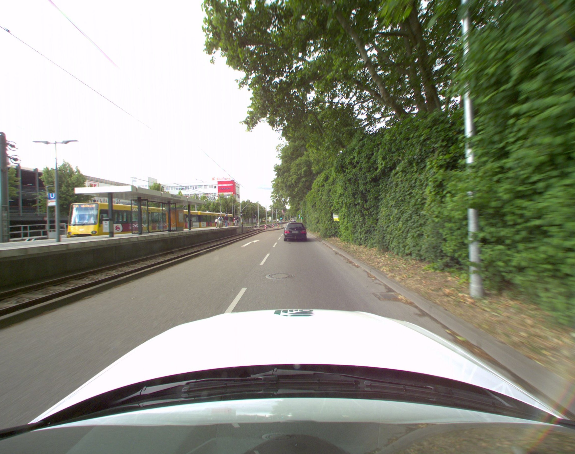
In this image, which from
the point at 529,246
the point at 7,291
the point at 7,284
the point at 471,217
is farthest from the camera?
the point at 7,284

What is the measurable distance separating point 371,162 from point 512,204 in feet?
19.6

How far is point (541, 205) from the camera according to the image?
2.62 m

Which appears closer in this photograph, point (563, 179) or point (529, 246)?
point (563, 179)

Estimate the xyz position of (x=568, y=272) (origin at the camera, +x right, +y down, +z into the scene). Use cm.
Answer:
(329, 53, 278)

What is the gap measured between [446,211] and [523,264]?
1.18 metres

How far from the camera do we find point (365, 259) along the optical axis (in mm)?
8381

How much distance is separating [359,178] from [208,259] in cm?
709

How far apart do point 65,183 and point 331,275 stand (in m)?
42.6

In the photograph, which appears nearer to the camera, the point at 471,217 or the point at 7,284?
the point at 471,217

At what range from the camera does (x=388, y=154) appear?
780cm

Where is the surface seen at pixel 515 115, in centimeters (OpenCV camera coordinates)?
(243, -117, 248)

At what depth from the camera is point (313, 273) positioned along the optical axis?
275 inches

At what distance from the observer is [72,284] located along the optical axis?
289 inches

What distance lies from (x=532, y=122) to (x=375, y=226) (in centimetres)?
682

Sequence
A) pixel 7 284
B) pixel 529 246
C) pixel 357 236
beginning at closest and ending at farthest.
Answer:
pixel 529 246 < pixel 7 284 < pixel 357 236

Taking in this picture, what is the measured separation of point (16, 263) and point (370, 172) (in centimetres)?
1178

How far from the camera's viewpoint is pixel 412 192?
685cm

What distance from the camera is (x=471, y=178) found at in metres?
3.29

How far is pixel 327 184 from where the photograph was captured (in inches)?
598

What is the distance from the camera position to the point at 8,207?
14.0 metres

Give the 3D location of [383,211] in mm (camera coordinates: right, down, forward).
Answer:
(3573, -580, 8836)

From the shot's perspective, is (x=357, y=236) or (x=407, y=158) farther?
(x=357, y=236)
